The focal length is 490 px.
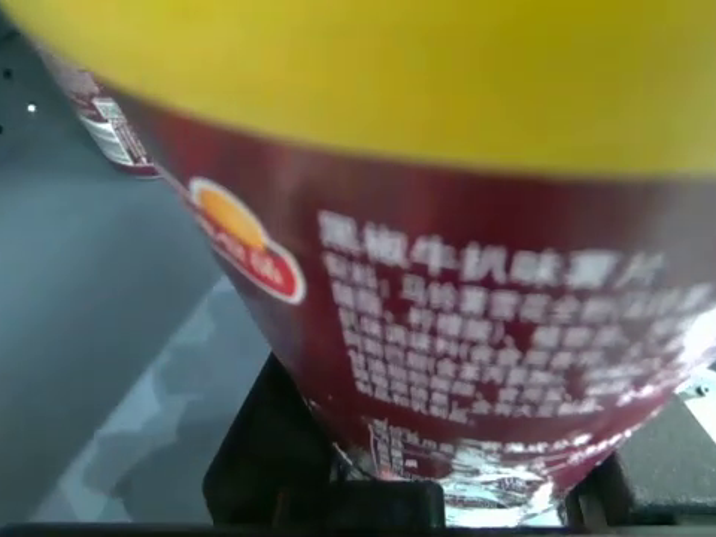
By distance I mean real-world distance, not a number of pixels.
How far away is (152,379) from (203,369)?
2.4 centimetres

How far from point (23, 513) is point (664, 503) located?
255 millimetres

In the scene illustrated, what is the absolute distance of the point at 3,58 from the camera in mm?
297

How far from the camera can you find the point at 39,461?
232mm

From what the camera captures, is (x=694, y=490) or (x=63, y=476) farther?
(x=63, y=476)

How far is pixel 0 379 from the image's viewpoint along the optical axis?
252mm

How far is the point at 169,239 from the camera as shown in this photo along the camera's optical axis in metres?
0.294

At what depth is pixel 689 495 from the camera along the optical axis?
0.062 meters

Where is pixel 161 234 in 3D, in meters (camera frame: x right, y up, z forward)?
(-0.113, 0.019, 0.295)

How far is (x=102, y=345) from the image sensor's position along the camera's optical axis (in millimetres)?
261

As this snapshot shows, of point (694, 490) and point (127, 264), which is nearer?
point (694, 490)

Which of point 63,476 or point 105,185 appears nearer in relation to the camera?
point 63,476

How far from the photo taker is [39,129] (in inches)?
13.06

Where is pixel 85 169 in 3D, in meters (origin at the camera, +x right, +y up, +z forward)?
(-0.168, 0.062, 0.319)

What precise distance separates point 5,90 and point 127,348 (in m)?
0.176

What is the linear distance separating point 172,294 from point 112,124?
0.327ft

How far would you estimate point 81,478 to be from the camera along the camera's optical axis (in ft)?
0.749
